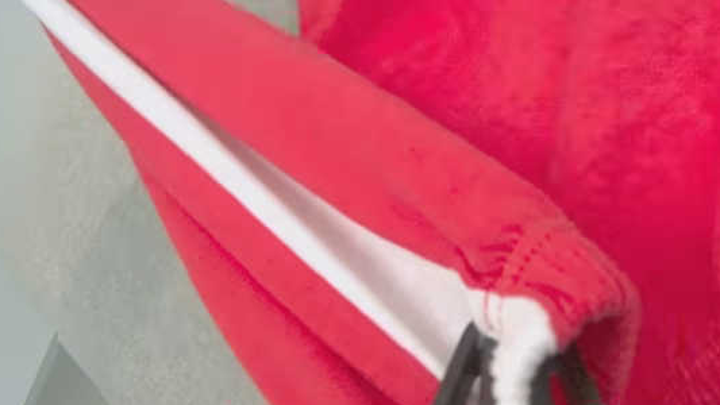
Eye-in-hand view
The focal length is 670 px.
The depth at the spot at 486,53 is twenty-three centimetres.
Along the camera's viewing axis, the spot at 527,39 is twenty-two centimetres out.
The depth of the spot at 547,15 is twenty-two centimetres.
The estimated depth of the spot at 715,88 from the camera is seventeen centimetres.
A string stretched from the spot at 547,15 to the spot at 2,215 would measure forty-one centimetres.
The camera sees the spot at 218,401 at a depth of twenty-nine centimetres.
